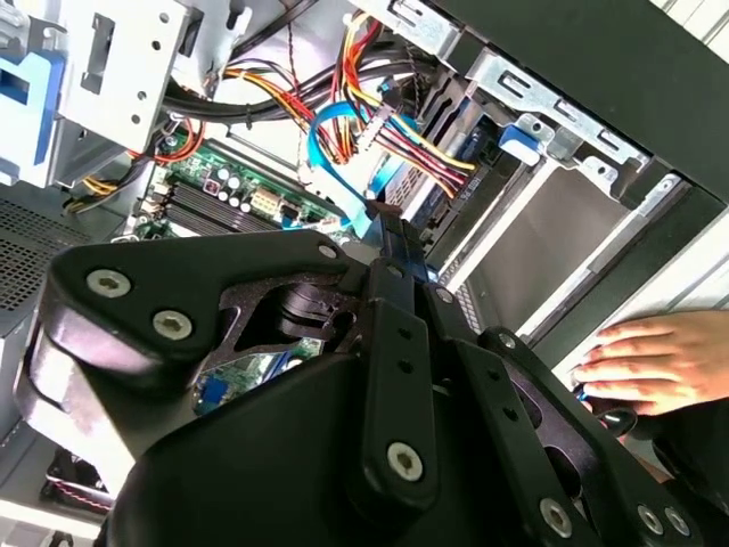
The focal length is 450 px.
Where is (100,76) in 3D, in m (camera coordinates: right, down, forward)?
(-0.100, -0.074, 0.170)

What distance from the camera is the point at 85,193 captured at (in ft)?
1.10

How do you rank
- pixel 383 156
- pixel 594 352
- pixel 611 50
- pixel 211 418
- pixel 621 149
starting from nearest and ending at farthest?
pixel 211 418
pixel 611 50
pixel 621 149
pixel 383 156
pixel 594 352

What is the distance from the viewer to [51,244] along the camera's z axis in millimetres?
313

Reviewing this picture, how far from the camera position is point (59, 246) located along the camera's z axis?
31.4 cm

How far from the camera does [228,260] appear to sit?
93 mm

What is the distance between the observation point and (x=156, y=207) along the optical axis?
34.0 cm

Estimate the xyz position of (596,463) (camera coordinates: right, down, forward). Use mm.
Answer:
(47, 39, 90)

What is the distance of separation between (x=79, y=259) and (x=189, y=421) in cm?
3.3

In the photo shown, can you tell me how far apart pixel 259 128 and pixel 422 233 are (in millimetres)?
182

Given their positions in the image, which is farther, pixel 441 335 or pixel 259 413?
pixel 441 335

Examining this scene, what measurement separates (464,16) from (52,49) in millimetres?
149

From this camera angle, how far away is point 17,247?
297 mm

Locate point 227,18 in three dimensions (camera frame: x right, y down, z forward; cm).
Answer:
(-7.6, -14.1, 24.9)

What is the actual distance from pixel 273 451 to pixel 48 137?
180mm

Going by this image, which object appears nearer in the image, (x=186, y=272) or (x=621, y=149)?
(x=186, y=272)

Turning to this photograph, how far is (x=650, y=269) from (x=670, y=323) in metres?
0.27

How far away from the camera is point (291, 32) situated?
0.30 m

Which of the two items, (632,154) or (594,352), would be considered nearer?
(632,154)

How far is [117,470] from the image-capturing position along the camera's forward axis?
0.212 ft

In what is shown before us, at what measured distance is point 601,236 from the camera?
209 mm

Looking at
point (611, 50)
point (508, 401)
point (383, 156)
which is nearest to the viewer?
point (508, 401)

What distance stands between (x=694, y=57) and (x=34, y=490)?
1.490 ft
